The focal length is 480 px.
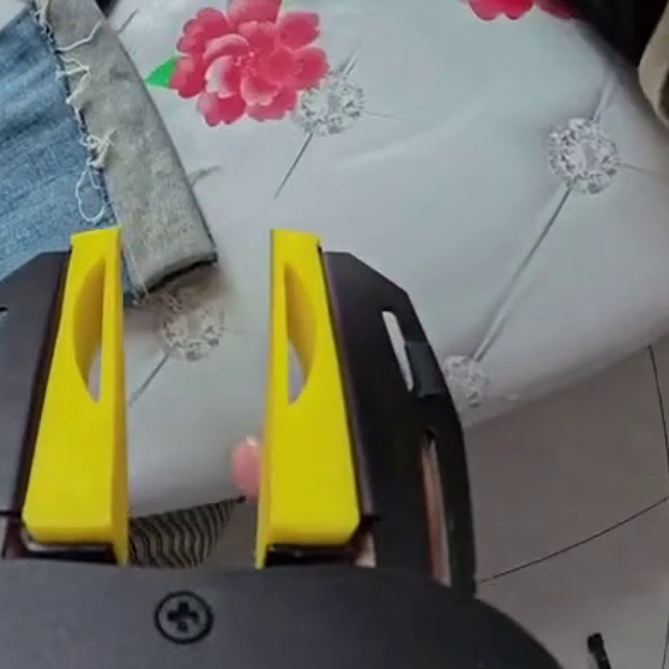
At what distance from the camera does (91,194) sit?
0.23m

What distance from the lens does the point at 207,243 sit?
22.3cm

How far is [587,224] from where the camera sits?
0.23 metres

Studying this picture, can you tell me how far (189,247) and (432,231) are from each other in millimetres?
118

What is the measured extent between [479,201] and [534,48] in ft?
0.30

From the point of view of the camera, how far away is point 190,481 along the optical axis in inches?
9.64

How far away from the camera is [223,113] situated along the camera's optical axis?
235 mm

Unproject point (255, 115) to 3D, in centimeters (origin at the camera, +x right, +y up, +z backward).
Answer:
(-3.7, 11.5, -23.4)

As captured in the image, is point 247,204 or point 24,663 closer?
point 24,663

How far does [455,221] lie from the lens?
23.0 cm

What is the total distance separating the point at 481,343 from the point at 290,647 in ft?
0.66

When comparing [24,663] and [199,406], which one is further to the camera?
[199,406]

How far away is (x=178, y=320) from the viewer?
23.6cm

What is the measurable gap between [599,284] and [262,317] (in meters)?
0.17

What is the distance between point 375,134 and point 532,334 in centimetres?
12.4

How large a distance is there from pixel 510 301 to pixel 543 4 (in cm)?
16.4

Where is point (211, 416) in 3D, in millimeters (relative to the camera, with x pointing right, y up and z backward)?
(-60, -42, -237)

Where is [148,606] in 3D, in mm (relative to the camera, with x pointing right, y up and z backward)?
(-19, -32, -49)

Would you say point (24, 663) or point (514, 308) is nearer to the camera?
point (24, 663)

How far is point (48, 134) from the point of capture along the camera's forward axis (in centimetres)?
23.3

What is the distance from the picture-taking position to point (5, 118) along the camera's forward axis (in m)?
0.23
